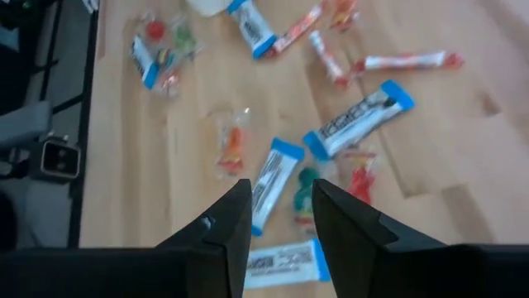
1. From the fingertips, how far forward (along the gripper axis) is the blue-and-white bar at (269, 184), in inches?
4.8 inches along the approach axis.
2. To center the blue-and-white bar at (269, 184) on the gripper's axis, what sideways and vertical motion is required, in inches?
It's 0.2 inches to the left and 2.4 inches down.
